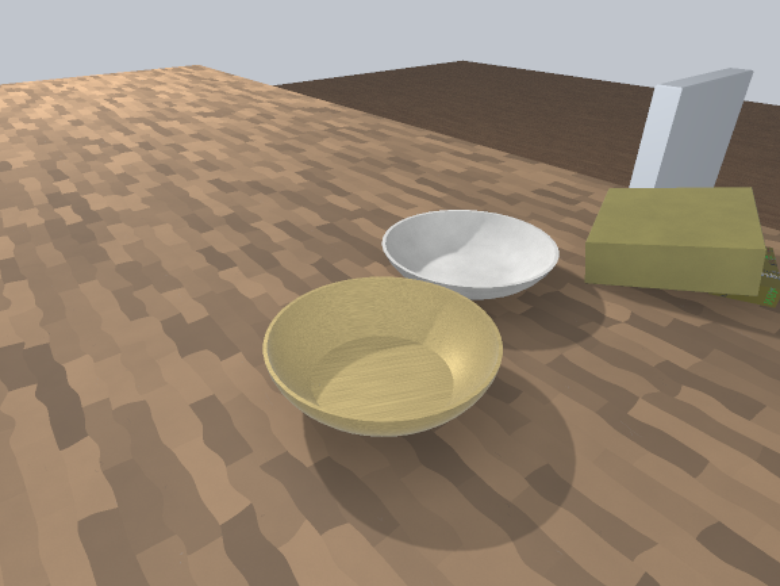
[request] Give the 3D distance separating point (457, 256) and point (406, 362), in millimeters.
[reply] 167 mm
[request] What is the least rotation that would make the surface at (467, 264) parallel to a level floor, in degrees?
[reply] 0°
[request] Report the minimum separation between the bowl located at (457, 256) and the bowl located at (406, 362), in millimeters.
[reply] 13 mm
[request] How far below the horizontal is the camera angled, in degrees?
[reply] 31°
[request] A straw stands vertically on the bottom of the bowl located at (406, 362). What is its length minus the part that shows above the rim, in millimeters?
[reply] 35 mm
